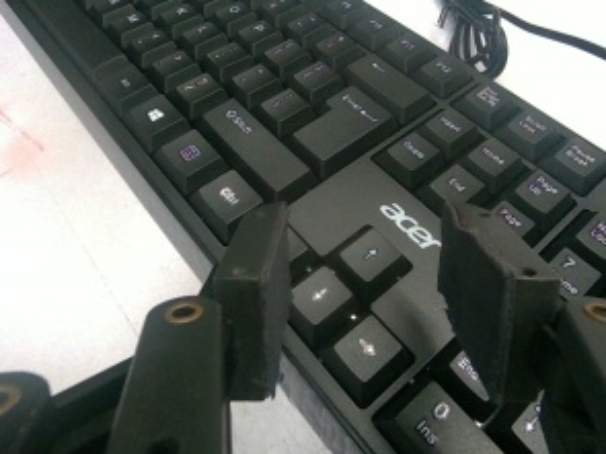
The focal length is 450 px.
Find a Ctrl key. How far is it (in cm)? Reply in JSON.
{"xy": [224, 198], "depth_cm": 14.0}
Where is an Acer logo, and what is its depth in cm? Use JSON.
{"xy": [407, 222], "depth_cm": 13.9}
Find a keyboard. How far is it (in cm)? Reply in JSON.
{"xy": [268, 95], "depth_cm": 16.8}
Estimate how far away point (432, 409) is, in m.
0.106
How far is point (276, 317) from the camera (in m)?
0.081
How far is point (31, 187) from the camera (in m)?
0.164
